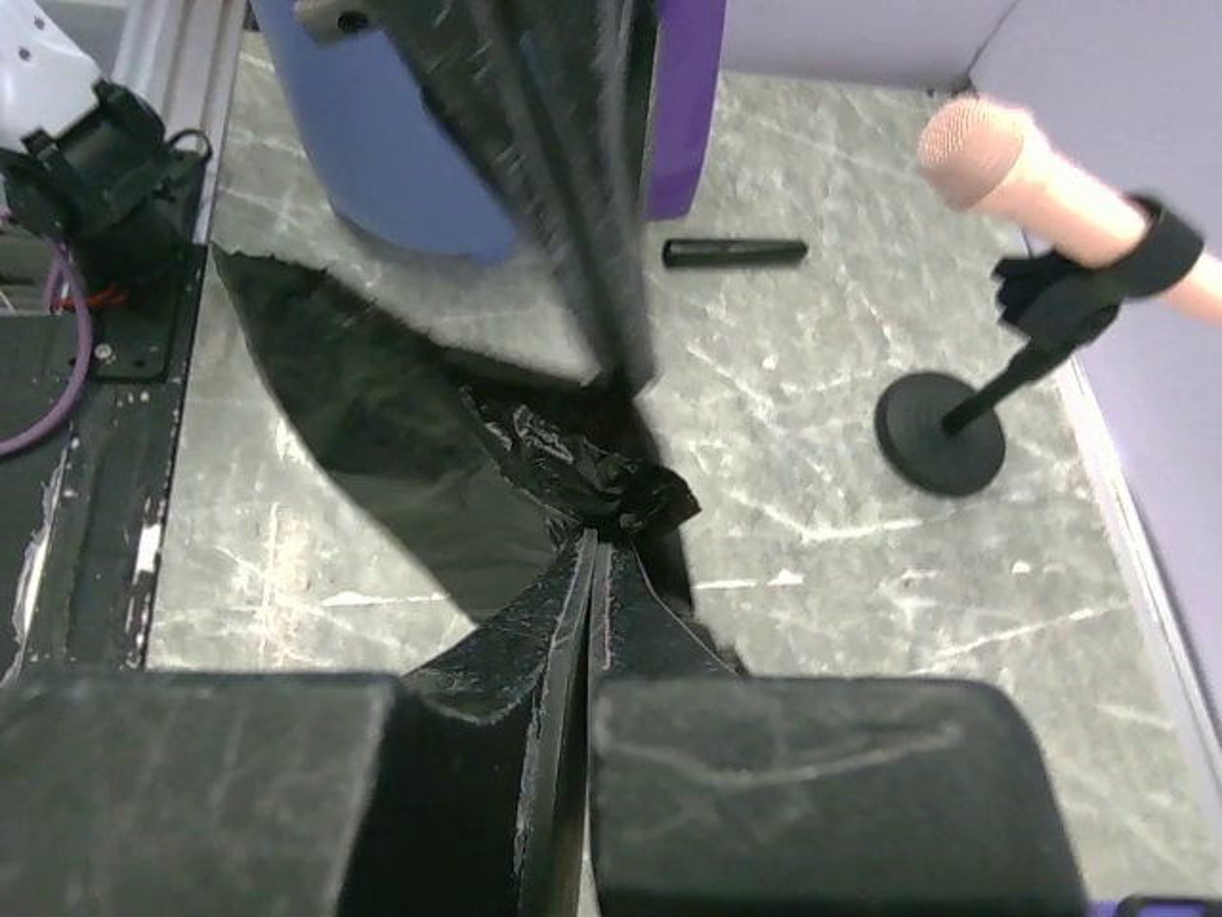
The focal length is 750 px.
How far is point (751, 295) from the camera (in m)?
0.637
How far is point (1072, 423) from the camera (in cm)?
65.0
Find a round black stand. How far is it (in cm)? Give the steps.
Pixel: (944, 463)
Edges: (892, 386), (987, 482)
Apparent span = √((987 - 892)² + (482 - 386)²) = 135 px
Real span ≈ 10.6 cm
Depth = focal length × real span / apparent span = 750 × 10.6 / 135 = 58.9 cm
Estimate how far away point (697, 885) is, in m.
0.029
